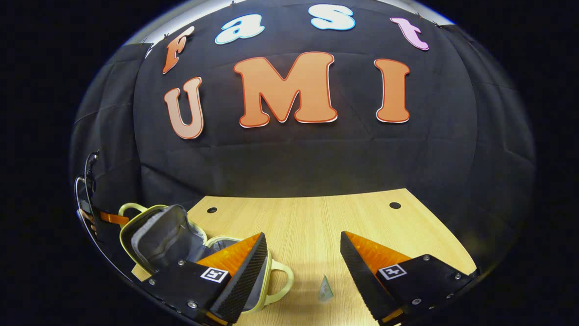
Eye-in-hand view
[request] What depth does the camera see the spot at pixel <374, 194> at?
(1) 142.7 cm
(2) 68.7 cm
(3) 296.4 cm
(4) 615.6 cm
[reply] 2
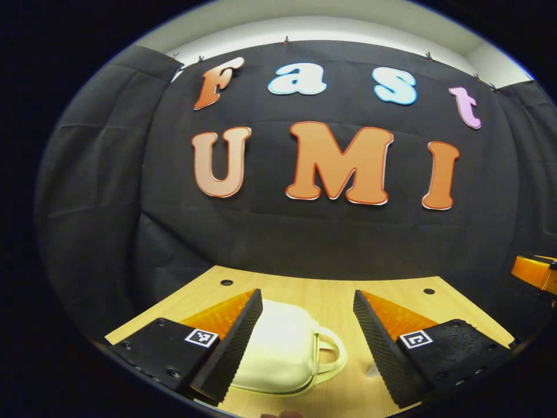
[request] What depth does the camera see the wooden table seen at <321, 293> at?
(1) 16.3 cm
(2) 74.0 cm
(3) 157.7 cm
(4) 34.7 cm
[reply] 2
